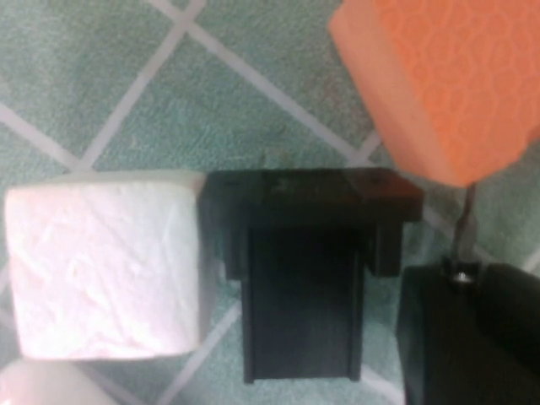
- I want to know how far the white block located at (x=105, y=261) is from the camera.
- 79 millimeters
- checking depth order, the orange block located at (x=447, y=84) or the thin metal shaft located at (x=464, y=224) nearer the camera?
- the orange block
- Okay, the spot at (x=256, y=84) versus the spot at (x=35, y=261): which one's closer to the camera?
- the spot at (x=35, y=261)
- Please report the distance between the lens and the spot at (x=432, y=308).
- 94 millimeters
